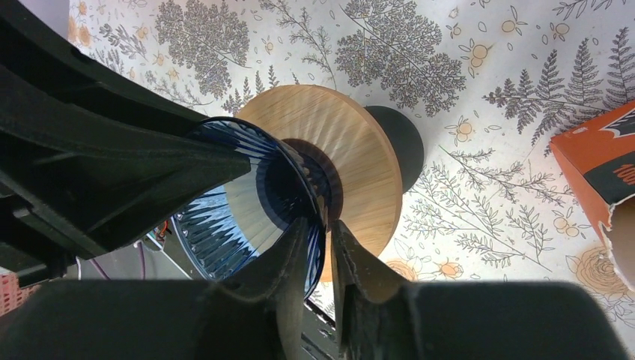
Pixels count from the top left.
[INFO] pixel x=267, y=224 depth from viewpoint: 21.2 centimetres
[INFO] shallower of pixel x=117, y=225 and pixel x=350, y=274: Pixel x=350, y=274
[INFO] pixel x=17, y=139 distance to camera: 10.1 centimetres
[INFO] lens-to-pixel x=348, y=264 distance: 8.9 centimetres
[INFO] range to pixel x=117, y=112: 13.4 centimetres
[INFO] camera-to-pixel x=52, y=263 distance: 13.0 centimetres
